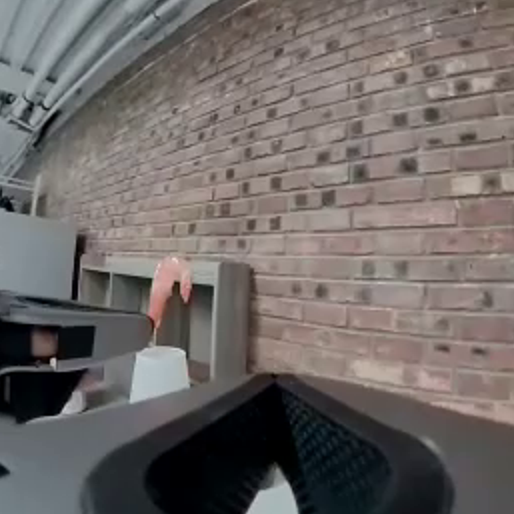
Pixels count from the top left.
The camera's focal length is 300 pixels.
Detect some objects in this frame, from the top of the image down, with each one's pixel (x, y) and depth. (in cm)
- pink flamingo: [175, 269]; 22.0 cm
- grey shelf: [211, 327]; 90.7 cm

